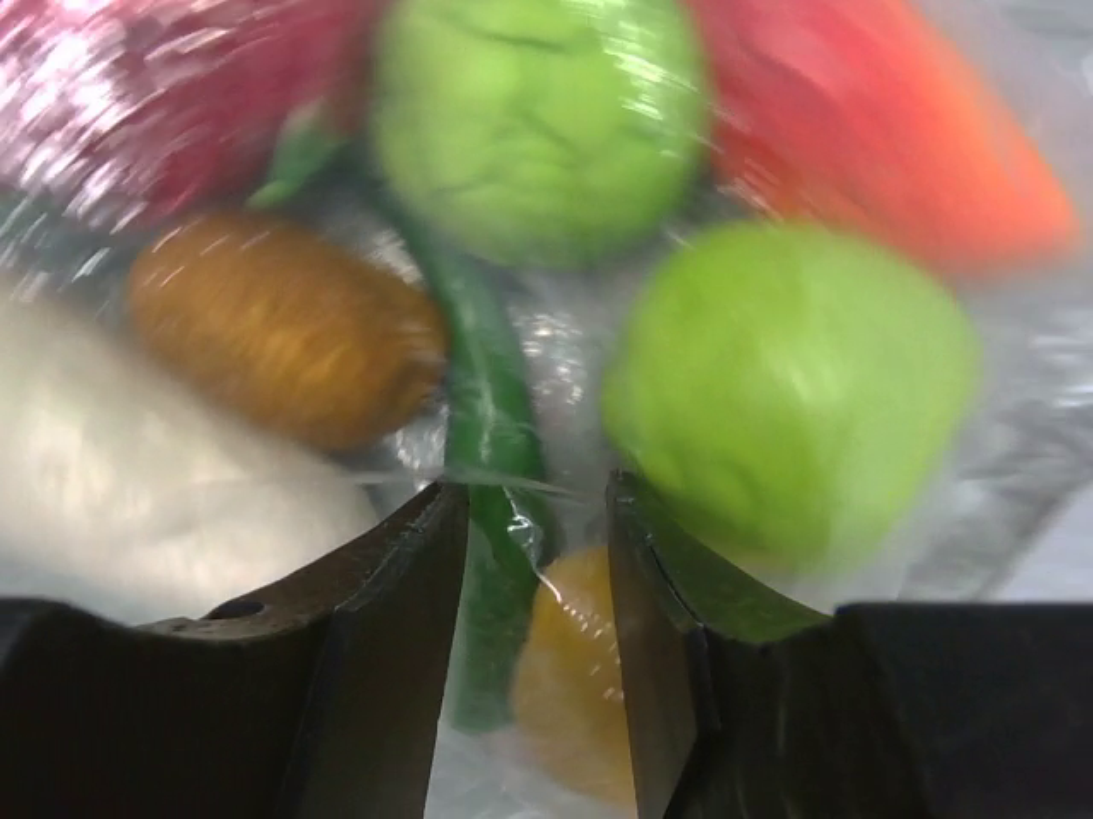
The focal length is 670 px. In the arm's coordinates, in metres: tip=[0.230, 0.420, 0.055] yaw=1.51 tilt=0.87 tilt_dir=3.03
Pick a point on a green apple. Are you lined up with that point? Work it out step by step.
Green apple: at (791, 379)
Where the gripper would land, going straight down: (534, 479)
Gap right in the picture ≈ 0.051 m
Gap up in the picture ≈ 0.024 m
Picture right, in the arm's axes = (cos(yaw), sin(yaw)) = (cos(1.51), sin(1.51)) = (0.061, 0.998)
Picture up, in the arm's axes = (-sin(yaw), cos(yaw)) = (-0.998, 0.061)
Move = gap right × picture right + gap up × picture up = 0.051 × (0.061, 0.998) + 0.024 × (-0.998, 0.061) = (-0.021, 0.052) m
Goal = tip + move = (0.230, 0.420) + (-0.021, 0.052) = (0.209, 0.472) m
Distance to move = √((-0.021)² + 0.052²) = 0.056 m
Lined up (within 0.02 m)? 0.056 ≥ 0.02, so no
